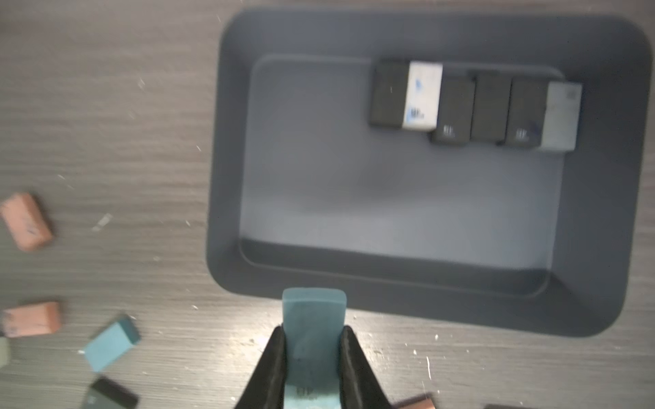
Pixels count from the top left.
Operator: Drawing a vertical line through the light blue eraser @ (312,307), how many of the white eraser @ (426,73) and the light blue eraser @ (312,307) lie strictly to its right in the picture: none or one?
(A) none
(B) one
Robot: (B) one
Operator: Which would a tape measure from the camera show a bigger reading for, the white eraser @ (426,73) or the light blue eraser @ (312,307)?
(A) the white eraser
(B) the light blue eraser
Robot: (A) the white eraser
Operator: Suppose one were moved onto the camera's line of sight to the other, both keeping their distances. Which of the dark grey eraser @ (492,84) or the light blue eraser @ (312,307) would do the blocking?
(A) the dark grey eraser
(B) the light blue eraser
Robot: (B) the light blue eraser
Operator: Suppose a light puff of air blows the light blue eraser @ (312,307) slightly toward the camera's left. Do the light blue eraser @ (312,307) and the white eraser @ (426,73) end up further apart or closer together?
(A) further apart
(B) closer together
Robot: (A) further apart
